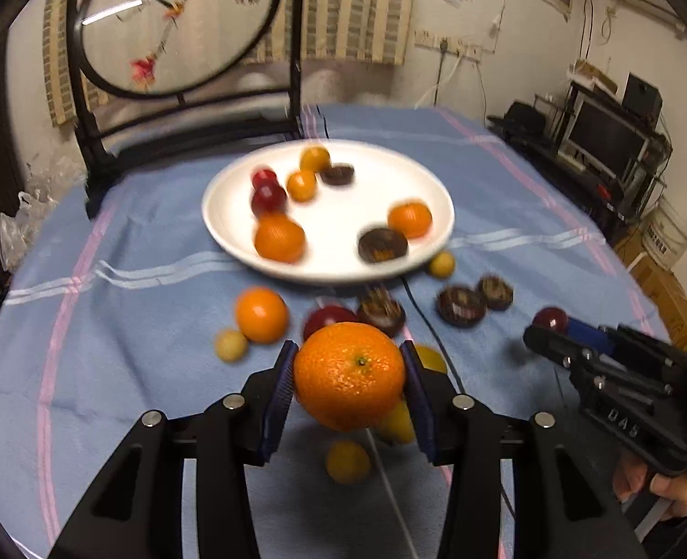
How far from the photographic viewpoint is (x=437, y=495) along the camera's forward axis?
5.01 inches

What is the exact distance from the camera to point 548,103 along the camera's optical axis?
0.92 meters

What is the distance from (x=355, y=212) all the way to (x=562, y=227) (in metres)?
0.31

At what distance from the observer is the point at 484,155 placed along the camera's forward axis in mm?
451

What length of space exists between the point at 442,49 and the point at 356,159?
1.01 metres

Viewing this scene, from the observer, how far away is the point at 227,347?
173mm

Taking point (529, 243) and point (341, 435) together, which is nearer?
point (341, 435)

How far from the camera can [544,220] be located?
327 millimetres

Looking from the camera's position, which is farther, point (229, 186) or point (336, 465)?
point (229, 186)

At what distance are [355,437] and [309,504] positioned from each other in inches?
2.06

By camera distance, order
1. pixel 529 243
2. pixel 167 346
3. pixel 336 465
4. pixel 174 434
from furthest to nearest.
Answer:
1. pixel 529 243
2. pixel 167 346
3. pixel 336 465
4. pixel 174 434

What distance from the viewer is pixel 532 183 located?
39.1cm

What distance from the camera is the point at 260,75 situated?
803 millimetres

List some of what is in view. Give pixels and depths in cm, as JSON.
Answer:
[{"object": "orange", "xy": [349, 375], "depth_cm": 9.4}, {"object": "white plate", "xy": [424, 186], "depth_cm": 31.0}]

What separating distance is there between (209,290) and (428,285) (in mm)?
190

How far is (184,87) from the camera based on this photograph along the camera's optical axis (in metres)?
0.28

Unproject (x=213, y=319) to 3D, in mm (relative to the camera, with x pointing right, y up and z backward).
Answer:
(-102, -31, -204)

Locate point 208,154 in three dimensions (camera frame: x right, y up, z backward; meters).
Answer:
(-0.219, 0.201, -0.387)
